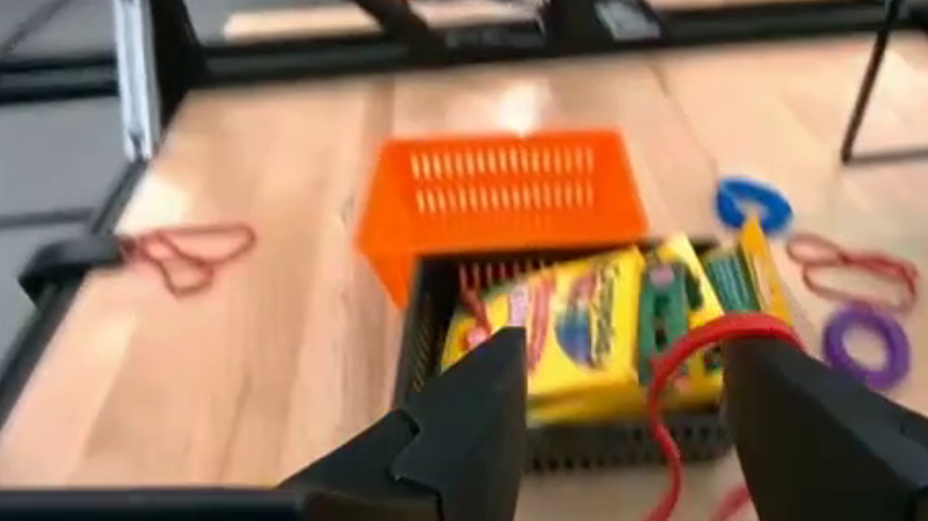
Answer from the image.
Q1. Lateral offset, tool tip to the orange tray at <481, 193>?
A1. left: 63 mm

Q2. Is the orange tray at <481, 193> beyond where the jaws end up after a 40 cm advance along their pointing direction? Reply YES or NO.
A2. NO

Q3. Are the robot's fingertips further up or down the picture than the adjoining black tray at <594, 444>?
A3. up

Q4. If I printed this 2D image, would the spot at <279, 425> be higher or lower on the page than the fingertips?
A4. lower

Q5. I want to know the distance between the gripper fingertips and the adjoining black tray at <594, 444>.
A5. 179 mm

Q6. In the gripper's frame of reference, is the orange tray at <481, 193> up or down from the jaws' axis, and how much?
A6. down: 72 mm

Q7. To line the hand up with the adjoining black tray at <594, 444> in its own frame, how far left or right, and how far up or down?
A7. right: 3 mm, down: 121 mm

